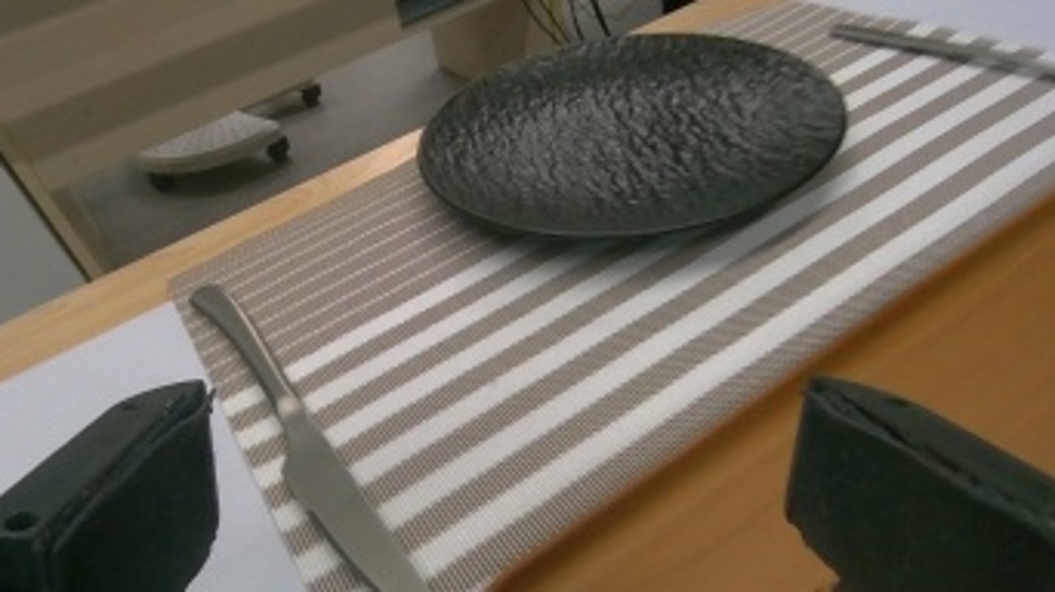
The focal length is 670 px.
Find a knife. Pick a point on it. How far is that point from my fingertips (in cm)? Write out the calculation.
Where the fingertips would meet: pixel (490, 412), depth ≈ 11.4 cm
Knife: pixel (322, 479), depth ≈ 24.2 cm
Ahead = object depth - fingertip depth = 24.2 - 11.4 = 12.8 cm
Right of the fingertips ≈ -5.0 cm
Down from the fingertips ≈ 3.3 cm
Total distance = √(ahead² + right² + down²) = √(12.8² + (-5.0)² + 3.3²) = 14.1 cm
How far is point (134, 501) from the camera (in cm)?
7.3
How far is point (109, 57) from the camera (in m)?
1.16
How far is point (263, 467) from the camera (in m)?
0.25
